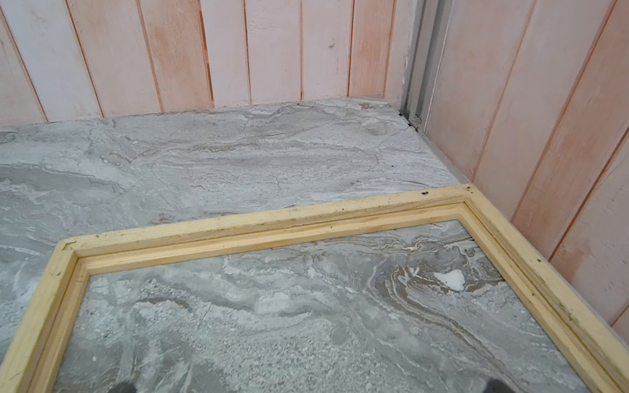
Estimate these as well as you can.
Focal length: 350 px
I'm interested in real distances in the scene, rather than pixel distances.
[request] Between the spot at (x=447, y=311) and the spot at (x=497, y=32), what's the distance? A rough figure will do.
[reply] Approximately 29 cm
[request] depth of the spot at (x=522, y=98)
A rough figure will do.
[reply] Approximately 35 cm
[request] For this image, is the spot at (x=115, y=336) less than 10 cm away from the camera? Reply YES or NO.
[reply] NO
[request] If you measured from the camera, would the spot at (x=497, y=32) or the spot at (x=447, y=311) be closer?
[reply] The spot at (x=447, y=311)
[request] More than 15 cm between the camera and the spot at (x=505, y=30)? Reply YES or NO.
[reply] YES
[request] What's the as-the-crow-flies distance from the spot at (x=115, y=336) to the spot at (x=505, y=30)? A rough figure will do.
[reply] Approximately 42 cm
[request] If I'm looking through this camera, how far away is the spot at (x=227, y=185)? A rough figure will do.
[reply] Approximately 34 cm
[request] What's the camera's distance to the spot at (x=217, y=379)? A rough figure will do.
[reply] Approximately 20 cm
